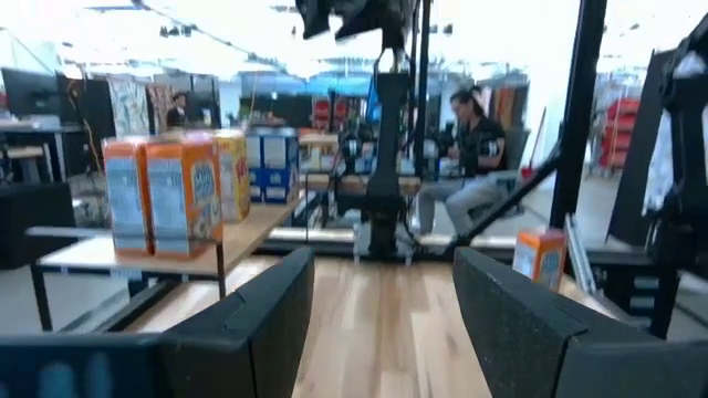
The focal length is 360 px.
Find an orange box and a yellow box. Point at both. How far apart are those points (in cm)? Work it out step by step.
Orange box: pixel (539, 252), depth ≈ 54.4 cm
Yellow box: pixel (229, 137), depth ≈ 50.0 cm
Difference in the image plane ≈ 48.6 cm
Depth difference = 54.4 - 50.0 = 4.4 cm
Total distance = √(difference in the image plane² + depth difference²) = √(48.6² + 4.4²) = 48.8 cm
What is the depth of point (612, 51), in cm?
392.9
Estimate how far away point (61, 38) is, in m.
3.99
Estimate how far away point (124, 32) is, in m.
4.20
